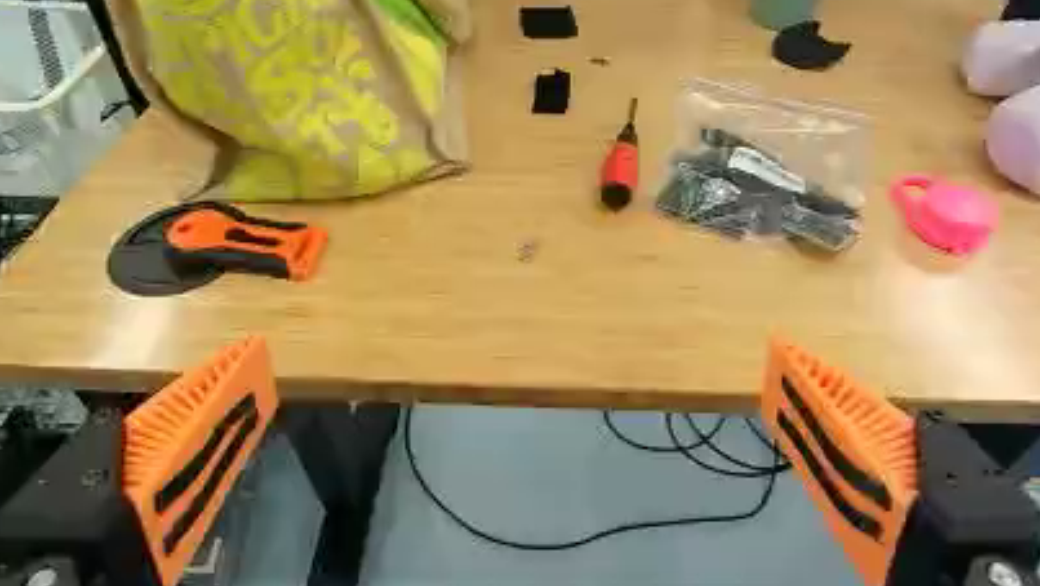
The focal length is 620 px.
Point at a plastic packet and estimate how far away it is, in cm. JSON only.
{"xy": [765, 163], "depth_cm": 45.5}
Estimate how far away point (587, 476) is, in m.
0.977
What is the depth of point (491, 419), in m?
1.059
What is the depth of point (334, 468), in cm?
83.4
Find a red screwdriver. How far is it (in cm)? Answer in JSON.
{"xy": [623, 156], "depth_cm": 46.1}
